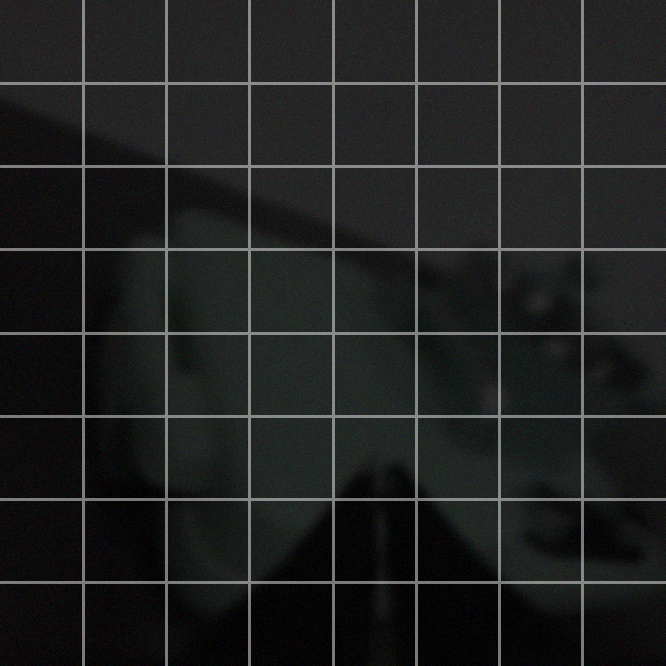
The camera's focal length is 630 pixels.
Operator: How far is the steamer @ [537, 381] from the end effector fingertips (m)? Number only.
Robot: 0.292
